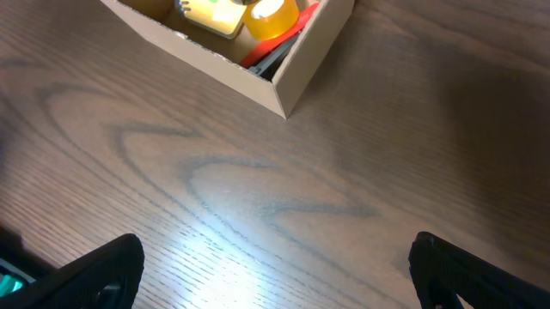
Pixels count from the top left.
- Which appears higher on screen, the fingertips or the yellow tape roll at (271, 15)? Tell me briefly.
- The yellow tape roll at (271, 15) is higher in the camera image.
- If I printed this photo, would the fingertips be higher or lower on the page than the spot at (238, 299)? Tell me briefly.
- The fingertips are higher in the photo.
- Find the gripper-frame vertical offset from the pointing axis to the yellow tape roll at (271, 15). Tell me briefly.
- Shift 8cm up.
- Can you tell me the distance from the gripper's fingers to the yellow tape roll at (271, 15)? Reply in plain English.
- Straight-line range from the fingertips to the yellow tape roll at (271, 15): 23cm.
